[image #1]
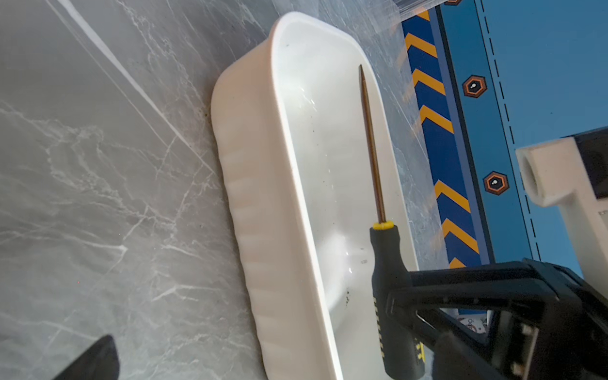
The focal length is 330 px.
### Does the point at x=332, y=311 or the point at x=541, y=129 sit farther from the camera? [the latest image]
point at x=541, y=129

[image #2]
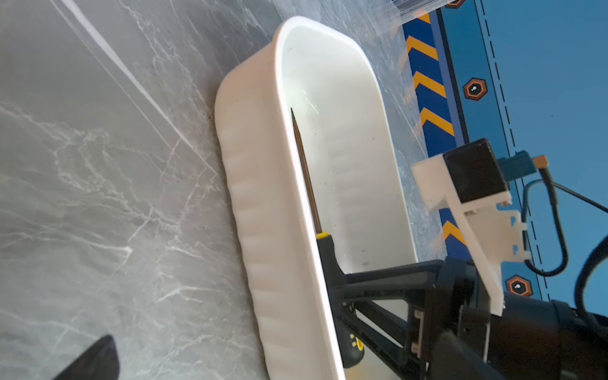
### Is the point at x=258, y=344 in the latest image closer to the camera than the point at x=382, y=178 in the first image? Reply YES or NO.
YES

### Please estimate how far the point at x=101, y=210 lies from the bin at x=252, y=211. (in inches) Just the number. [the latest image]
3.1

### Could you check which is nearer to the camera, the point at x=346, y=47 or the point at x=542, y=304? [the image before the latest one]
point at x=542, y=304

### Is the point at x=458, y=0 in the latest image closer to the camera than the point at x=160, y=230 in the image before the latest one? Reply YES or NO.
NO

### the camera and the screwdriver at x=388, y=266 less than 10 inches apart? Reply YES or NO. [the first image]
YES

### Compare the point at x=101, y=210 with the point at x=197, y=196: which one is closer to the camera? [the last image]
point at x=101, y=210

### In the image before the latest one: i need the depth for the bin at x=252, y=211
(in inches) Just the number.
7.5

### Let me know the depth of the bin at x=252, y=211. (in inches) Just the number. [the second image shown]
7.6

